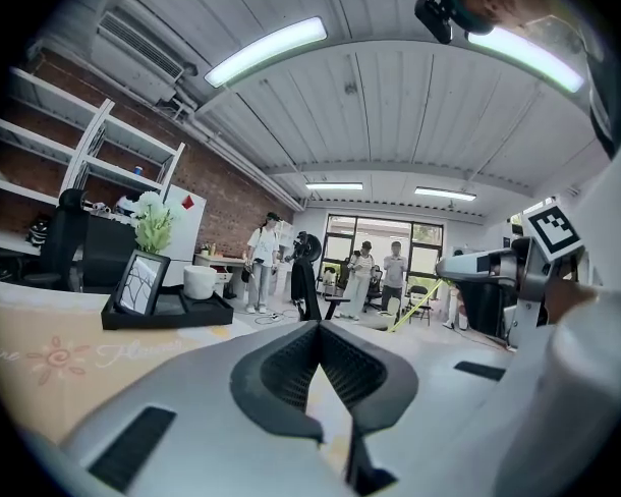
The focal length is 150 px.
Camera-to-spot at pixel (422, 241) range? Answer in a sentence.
The distance from the camera to the spot at pixel (422, 241) comes out to 3.66 m.
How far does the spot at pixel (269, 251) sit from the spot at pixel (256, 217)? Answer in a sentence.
Going straight from the spot at pixel (256, 217) to the spot at pixel (269, 251) covers 1.52 m.
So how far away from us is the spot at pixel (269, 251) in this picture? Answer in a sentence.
Looking through the camera, the spot at pixel (269, 251) is about 2.25 m away.
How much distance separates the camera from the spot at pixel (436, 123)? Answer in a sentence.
The range from the camera to the spot at pixel (436, 123) is 1.24 m.
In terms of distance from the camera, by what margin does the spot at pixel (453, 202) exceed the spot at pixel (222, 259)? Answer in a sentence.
The depth of the spot at pixel (453, 202) minus the depth of the spot at pixel (222, 259) comes out to 0.44 m.
